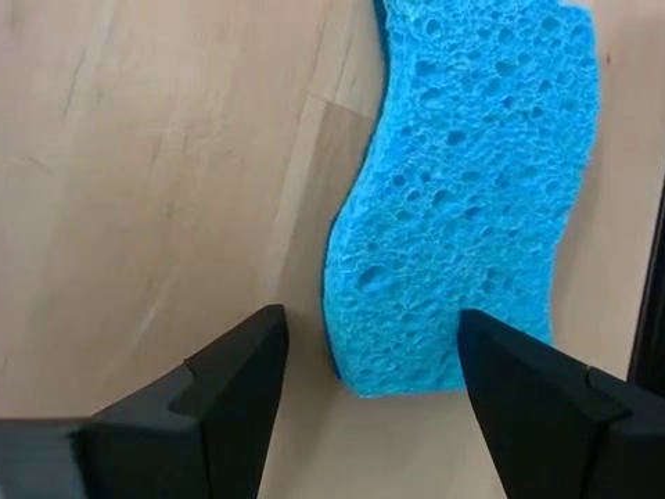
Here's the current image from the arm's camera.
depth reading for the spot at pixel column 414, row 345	104 mm
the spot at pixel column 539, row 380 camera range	72 mm
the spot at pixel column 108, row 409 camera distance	62 mm
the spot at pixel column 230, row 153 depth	91 mm
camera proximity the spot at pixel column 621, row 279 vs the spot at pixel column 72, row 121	the spot at pixel column 72, row 121
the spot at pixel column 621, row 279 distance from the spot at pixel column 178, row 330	129 mm
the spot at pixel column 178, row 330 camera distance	89 mm
